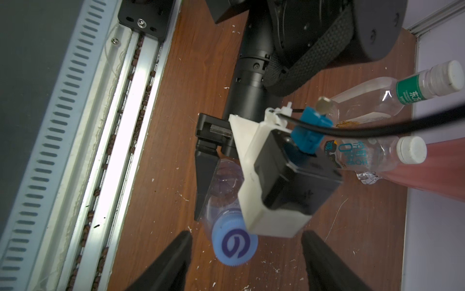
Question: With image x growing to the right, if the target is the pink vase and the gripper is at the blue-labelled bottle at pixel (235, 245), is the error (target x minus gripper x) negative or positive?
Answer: positive

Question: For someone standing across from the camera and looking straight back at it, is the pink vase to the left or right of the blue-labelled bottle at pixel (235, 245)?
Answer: left

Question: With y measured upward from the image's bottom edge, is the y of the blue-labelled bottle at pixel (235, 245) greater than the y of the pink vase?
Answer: no

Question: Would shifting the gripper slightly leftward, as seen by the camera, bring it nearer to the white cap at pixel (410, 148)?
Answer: no

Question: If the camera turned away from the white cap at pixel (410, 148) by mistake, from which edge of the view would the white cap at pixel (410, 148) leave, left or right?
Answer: right

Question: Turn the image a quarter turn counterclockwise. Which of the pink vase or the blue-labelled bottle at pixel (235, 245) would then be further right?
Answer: the blue-labelled bottle

